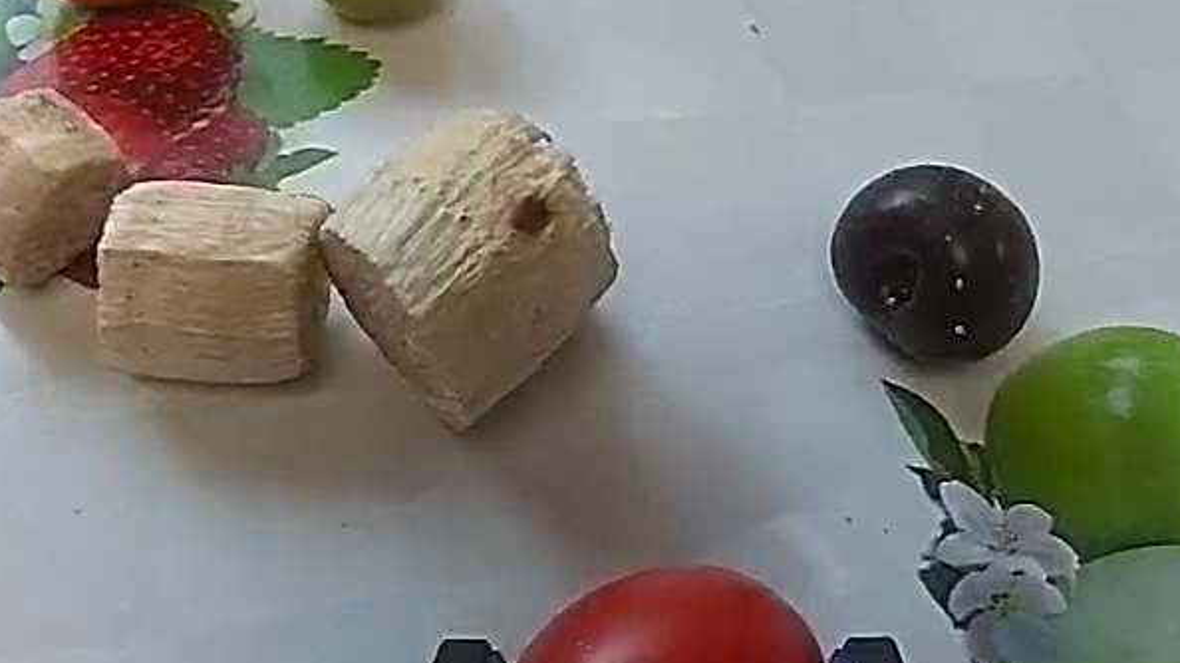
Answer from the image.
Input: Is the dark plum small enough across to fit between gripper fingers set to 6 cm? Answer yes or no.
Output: Yes
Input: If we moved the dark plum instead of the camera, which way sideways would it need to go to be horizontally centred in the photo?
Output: Left
